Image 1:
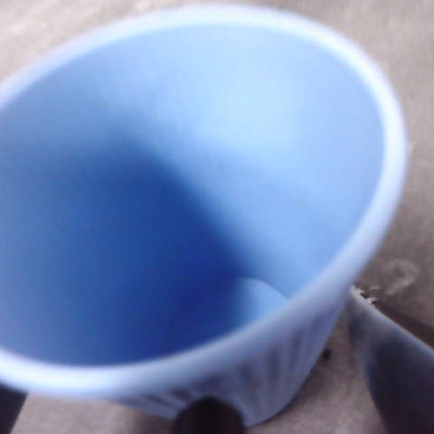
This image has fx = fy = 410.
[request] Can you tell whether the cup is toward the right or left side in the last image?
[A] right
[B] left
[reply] B
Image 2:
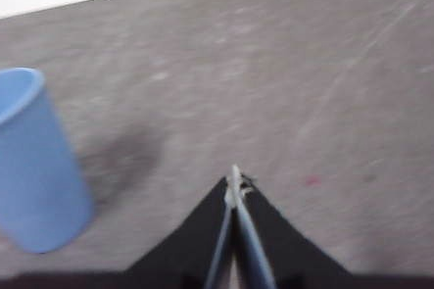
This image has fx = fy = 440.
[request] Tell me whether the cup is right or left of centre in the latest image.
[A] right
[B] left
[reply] B
